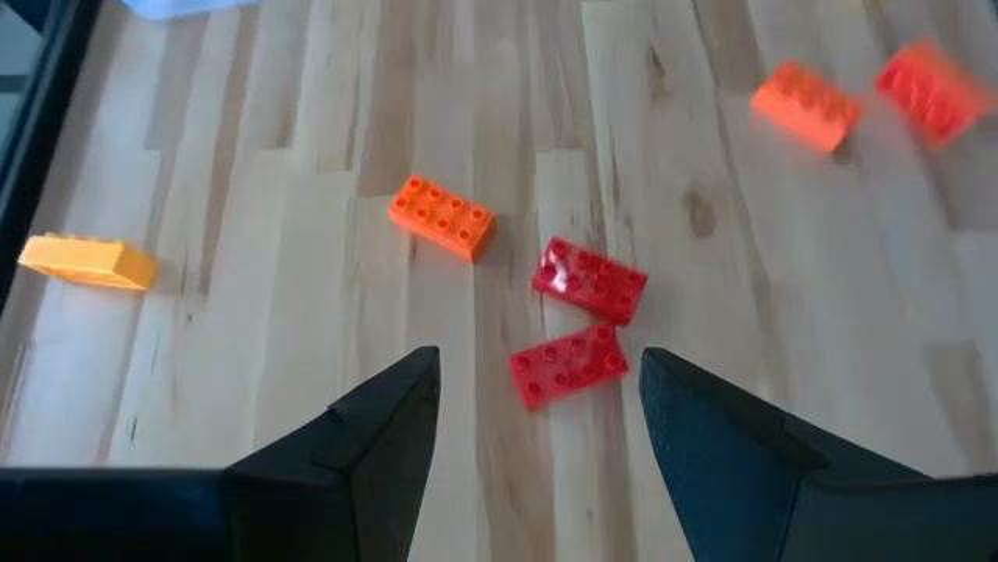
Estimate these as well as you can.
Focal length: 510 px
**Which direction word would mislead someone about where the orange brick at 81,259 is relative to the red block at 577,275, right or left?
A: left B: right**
B: right

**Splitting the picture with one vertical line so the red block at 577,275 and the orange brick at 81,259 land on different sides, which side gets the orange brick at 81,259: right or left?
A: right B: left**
B: left

